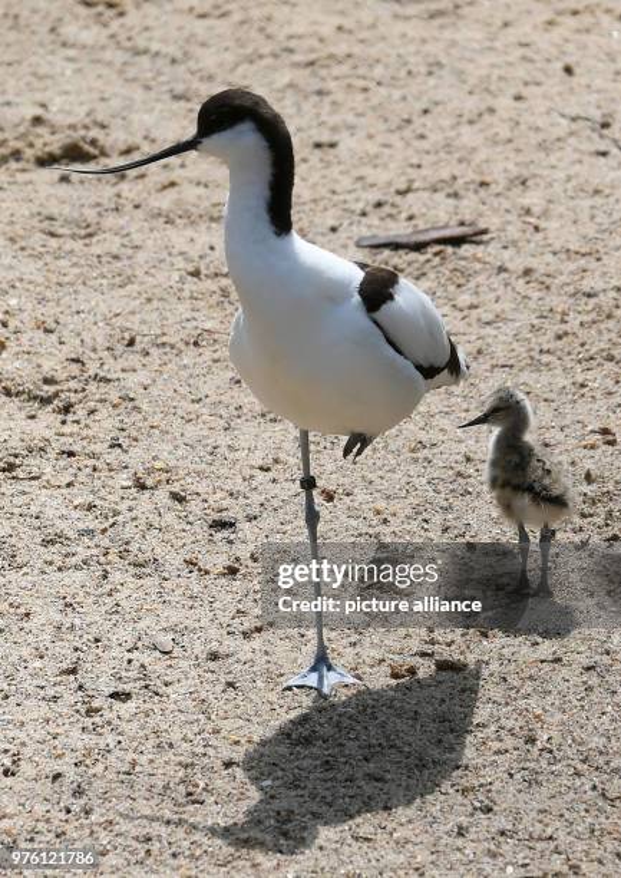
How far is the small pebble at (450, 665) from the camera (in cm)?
953.9
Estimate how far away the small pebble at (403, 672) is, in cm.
952.3
